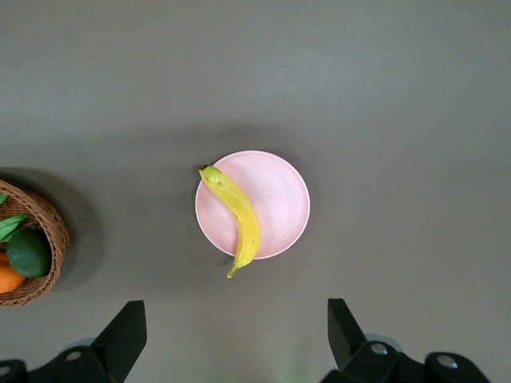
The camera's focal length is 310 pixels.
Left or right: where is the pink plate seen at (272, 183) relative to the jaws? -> right
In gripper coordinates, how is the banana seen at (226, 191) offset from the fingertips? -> left 1.4 in, then up 0.9 in, then forward 13.3 in
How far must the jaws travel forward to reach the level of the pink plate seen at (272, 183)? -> ~15.0 in
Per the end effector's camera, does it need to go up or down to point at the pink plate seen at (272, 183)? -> up
